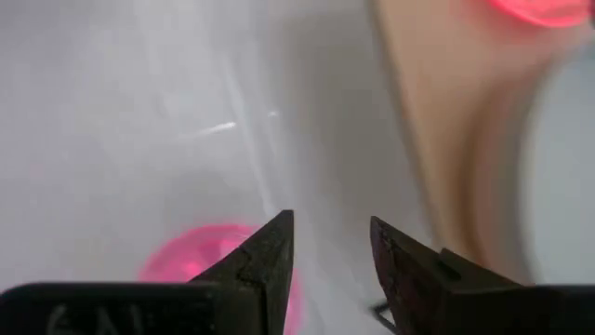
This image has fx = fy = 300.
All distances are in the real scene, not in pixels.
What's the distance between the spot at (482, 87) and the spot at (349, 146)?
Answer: 15.1 cm.
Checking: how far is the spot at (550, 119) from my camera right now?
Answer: 16.1 cm.
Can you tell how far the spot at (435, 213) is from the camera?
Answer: 19.7 cm.
